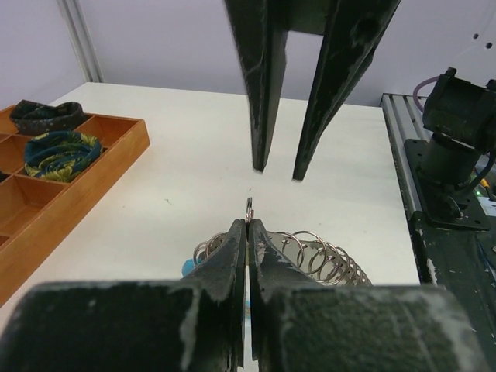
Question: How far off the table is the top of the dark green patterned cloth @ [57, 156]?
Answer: It reaches 6.8 centimeters.

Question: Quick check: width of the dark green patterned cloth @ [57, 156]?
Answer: Roughly 9.2 centimeters.

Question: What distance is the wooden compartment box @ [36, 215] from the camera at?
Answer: Somewhere near 31.8 centimeters.

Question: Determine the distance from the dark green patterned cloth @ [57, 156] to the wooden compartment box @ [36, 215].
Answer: Around 12.4 centimeters, point to point.

